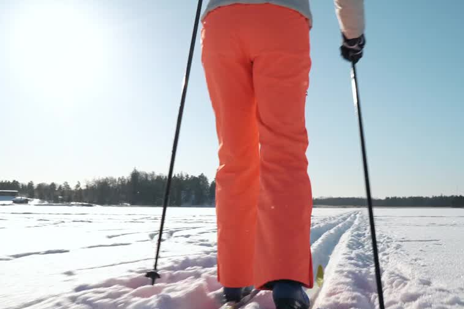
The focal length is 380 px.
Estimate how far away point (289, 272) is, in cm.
140.5
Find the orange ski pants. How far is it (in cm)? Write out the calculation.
Pixel: (260, 142)
Edges: (253, 6), (264, 284)
Size in pixels = sqrt((264 - 253)^2 + (284 - 6)^2) = 278 px
Physical size ≈ 113.3 cm
Distance from the camera = focal length * physical size / size in pixels = 380 * 113.3 / 278 = 154.9 cm
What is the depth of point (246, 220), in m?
1.636
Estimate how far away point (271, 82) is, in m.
1.518
